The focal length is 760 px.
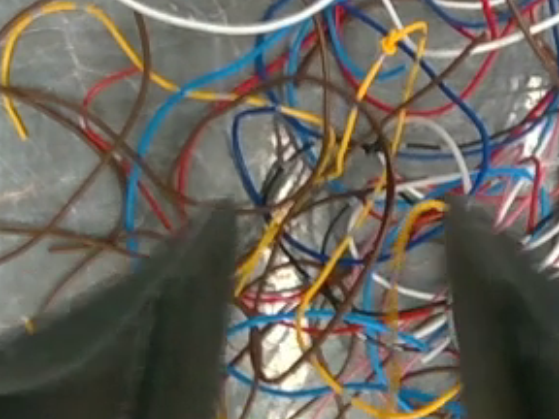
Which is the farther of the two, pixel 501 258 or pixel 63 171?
pixel 63 171

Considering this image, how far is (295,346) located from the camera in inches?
9.97

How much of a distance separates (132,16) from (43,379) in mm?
175

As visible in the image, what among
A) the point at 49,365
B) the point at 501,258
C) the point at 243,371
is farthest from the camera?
the point at 243,371

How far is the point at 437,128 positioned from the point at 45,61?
0.402 ft

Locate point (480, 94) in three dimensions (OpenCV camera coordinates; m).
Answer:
(0.070, -0.040, 0.257)

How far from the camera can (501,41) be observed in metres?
0.251

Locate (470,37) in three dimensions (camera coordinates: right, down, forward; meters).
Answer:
(0.066, -0.059, 0.252)

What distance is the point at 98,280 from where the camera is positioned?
0.236 meters

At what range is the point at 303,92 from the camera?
0.241 metres

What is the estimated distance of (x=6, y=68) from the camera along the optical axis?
220 millimetres

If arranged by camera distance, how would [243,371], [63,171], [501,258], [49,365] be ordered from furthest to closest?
1. [243,371]
2. [63,171]
3. [501,258]
4. [49,365]

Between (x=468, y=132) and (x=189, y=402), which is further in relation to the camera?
(x=468, y=132)

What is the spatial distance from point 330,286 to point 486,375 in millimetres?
147

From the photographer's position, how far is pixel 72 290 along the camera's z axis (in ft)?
0.770

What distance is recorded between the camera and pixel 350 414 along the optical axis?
0.263 m

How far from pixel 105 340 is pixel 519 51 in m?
0.213

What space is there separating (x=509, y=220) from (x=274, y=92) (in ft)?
0.318

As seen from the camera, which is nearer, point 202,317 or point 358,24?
point 202,317

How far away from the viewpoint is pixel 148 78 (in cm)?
23.0

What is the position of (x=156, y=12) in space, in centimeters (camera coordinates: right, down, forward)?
(-3.7, -5.9, 22.5)

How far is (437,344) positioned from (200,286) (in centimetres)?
16.5

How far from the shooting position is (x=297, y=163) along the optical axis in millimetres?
243
